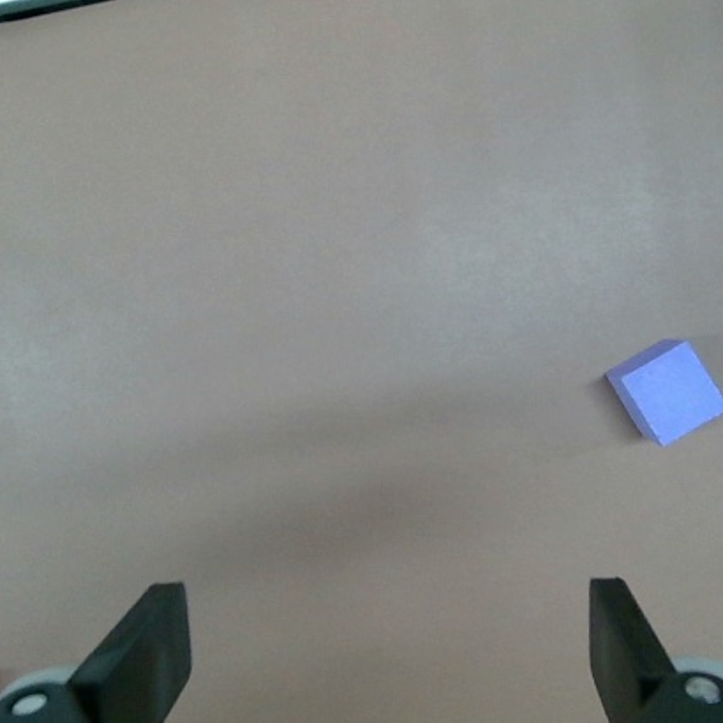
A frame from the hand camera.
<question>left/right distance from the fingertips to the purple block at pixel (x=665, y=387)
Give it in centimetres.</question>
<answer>Something like 19 centimetres right.</answer>
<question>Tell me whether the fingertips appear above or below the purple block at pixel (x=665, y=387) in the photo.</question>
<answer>The fingertips appear below the purple block at pixel (x=665, y=387) in the photo.</answer>
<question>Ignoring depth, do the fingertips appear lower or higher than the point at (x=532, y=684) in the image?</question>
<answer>In the image, the fingertips appear higher than the point at (x=532, y=684).</answer>
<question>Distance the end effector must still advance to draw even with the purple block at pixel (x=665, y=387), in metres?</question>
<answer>Around 0.35 metres to go.</answer>
